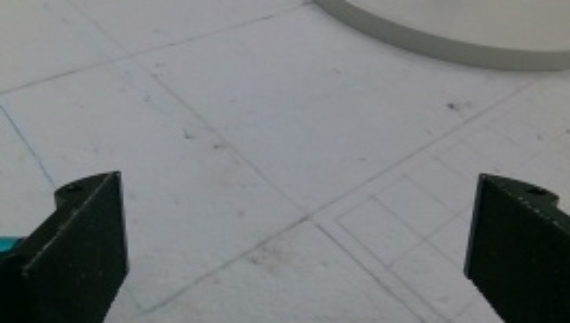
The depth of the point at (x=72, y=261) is 0.075m.
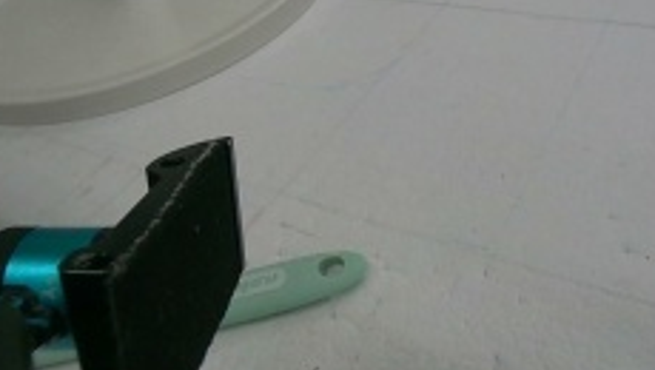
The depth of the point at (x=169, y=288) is 0.080m.
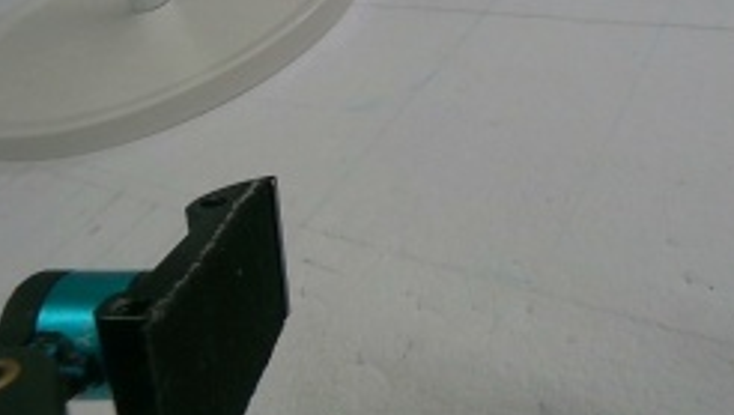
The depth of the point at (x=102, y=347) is 0.071m.
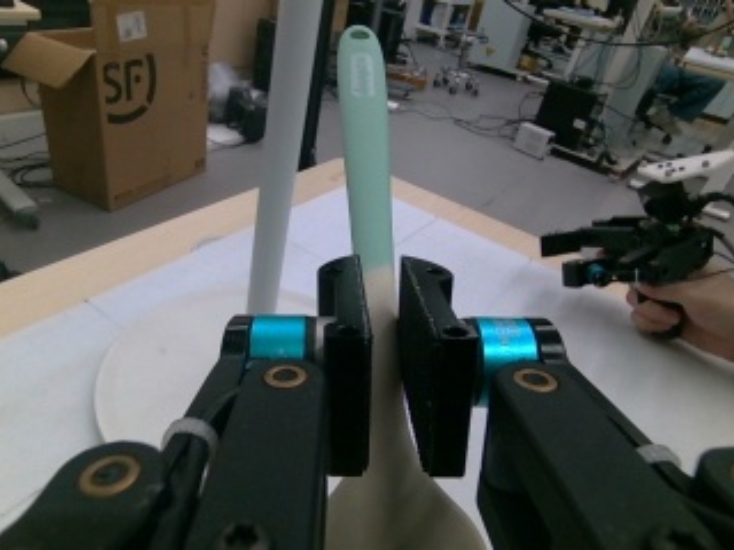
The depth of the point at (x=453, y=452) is 0.082m.
